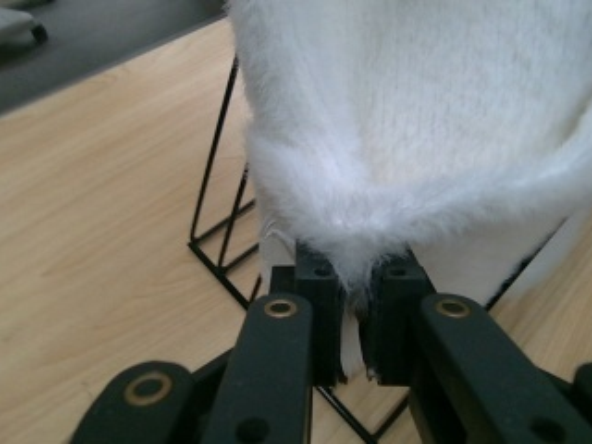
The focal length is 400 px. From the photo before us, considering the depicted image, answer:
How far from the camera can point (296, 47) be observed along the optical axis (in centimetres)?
9.8

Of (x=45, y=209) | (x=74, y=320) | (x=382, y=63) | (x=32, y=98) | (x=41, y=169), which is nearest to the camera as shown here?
(x=382, y=63)

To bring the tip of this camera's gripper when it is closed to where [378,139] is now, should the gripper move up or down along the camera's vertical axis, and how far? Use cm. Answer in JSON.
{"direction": "up", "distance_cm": 3.1}

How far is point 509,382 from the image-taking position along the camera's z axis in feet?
0.170

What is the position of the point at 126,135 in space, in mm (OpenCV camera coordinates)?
(-139, -71, 332)

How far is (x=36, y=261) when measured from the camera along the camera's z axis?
0.261 metres

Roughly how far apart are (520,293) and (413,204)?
0.183 metres

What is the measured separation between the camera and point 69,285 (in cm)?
25.0

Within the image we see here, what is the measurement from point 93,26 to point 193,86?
156.8cm

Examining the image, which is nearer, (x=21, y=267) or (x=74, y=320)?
(x=74, y=320)

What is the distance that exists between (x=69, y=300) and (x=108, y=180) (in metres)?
0.099

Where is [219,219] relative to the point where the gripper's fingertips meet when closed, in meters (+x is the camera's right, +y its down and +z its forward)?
(-0.064, -0.009, 0.165)

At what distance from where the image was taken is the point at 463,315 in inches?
2.75

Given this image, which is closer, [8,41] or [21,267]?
[21,267]

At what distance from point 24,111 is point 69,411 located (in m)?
0.274

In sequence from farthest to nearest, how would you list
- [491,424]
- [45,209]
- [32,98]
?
1. [32,98]
2. [45,209]
3. [491,424]

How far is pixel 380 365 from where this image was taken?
0.273 feet

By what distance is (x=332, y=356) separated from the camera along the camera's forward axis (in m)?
0.080

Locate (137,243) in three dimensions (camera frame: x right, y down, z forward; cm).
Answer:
(-10.5, 1.4, 26.8)

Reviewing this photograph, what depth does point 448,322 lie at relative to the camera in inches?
2.65

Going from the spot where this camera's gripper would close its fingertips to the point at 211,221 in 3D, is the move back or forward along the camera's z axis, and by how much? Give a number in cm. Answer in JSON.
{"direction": "forward", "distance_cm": 16.4}

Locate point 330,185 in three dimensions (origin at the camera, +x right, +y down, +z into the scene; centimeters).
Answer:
(0.9, -0.9, 10.1)

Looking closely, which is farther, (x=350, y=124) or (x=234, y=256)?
(x=234, y=256)

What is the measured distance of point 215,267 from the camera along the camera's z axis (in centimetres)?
25.1

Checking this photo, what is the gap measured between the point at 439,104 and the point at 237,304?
0.170 meters

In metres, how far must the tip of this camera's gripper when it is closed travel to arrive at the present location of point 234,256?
0.156

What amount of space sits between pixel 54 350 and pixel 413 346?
0.221 m
